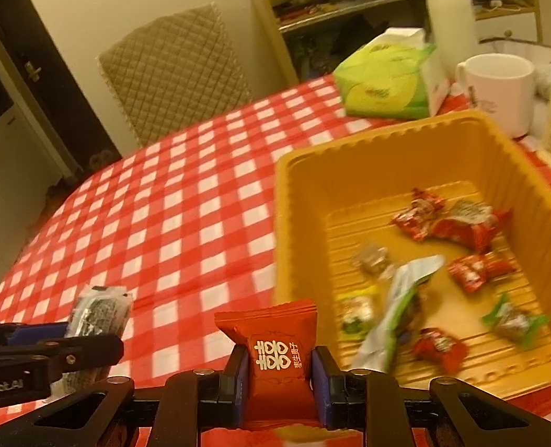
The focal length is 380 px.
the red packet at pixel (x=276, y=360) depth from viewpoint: 11.8 centimeters
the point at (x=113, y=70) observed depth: 114.7 centimeters
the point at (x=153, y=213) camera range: 53.7 centimeters
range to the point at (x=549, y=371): 15.2 centimeters
